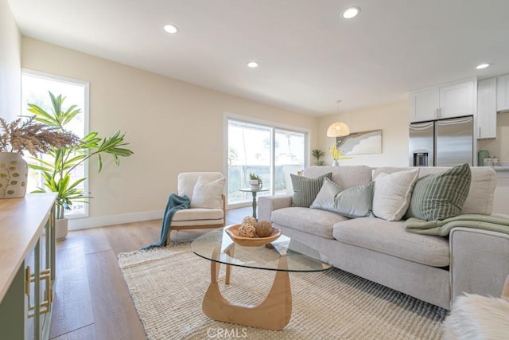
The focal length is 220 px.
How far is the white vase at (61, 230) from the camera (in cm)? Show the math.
Opposite edges: (62, 218), (62, 240)
True span ≈ 27.4 cm
Apparent span = 240 − 218 = 22 px
Depth = focal length × true span / apparent span = 220 × 27.4 / 22 = 274.0 cm
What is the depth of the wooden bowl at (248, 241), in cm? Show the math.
Opposite edges: (224, 230), (281, 235)
True span ≈ 36.3 cm
Apparent span = √((281 − 224)² + (235 − 230)²) = 57 px
Depth = focal length × true span / apparent span = 220 × 36.3 / 57 = 140.1 cm
